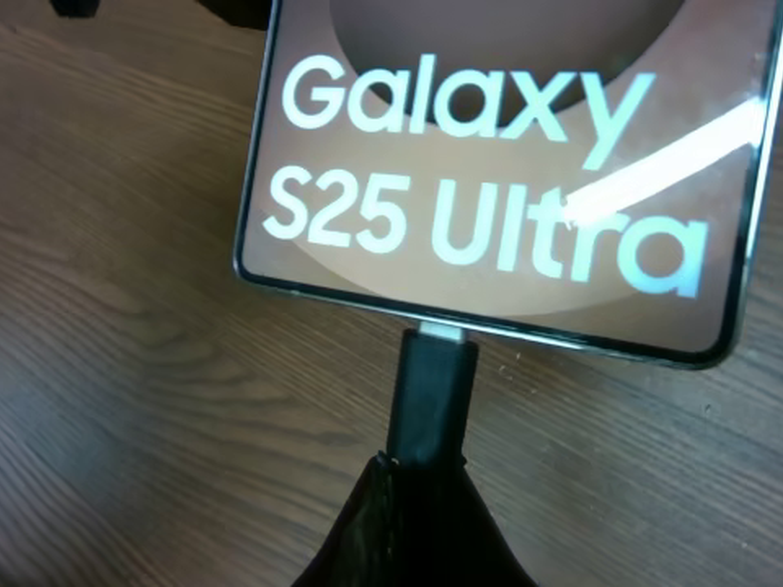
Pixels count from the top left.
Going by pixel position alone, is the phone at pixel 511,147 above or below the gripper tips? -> above
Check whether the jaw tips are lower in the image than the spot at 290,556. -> no
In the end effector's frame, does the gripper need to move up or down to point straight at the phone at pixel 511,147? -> up
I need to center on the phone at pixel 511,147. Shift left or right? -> right
